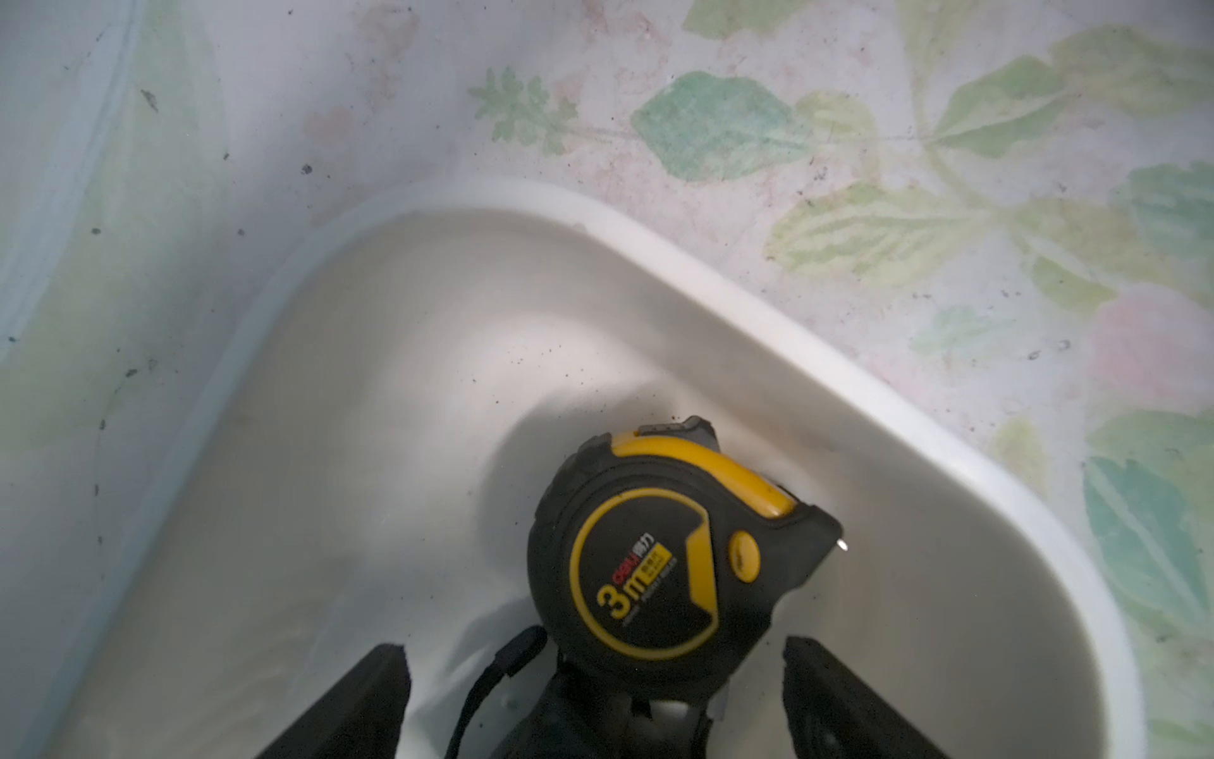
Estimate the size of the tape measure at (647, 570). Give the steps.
Real span ~ 5.7 cm
Opposite edges: (576, 664), (732, 460)
Span in the image = sqrt((732 - 576)**2 + (664 - 460)**2) = 257 px
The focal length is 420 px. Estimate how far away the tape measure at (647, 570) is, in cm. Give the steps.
Depth = focal length * real span / span in the image = 420 * 5.7 / 257 = 9.3 cm
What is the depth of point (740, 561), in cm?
9.1
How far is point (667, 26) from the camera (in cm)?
12.7
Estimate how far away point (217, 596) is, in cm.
14.6
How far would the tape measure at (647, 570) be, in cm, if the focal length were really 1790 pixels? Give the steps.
Depth = focal length * real span / span in the image = 1790 * 5.7 / 257 = 39.7 cm
